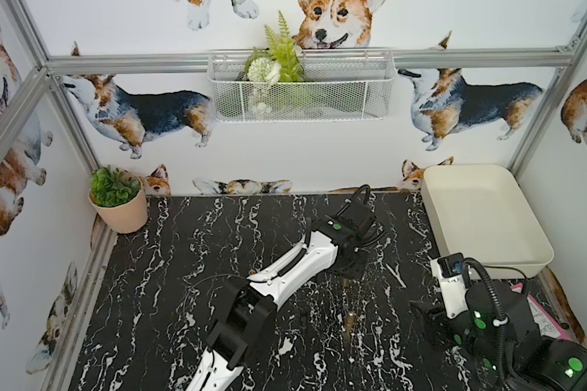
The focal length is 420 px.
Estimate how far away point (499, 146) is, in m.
1.159
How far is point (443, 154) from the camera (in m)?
1.177
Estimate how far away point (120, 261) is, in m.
1.103
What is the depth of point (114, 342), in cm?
94.5
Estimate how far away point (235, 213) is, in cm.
120.2
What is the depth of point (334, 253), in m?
0.739
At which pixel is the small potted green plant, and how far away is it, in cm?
(119, 197), 105.2 cm
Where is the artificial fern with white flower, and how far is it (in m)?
(278, 61), 0.834 m
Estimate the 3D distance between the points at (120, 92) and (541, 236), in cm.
110.0
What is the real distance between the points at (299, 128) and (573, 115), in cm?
65.7
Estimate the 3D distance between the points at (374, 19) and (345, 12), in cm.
6.7
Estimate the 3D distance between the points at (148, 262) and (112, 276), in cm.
9.2
